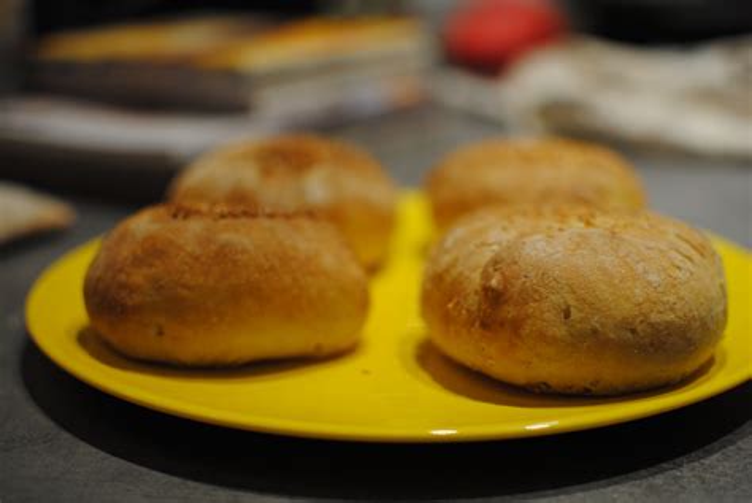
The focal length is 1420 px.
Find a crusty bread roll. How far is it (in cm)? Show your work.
Position in the image: (575, 299)
Edges: (422, 289), (724, 305)
Size in the image = sqrt((724 - 422)**2 + (305 - 289)**2) = 302 px
True size ~ 9.3 cm
Depth = focal length * true size / size in the image = 1420 * 9.3 / 302 = 43.7 cm
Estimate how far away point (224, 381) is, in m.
0.451
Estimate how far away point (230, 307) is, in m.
0.454
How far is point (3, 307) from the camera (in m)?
0.556
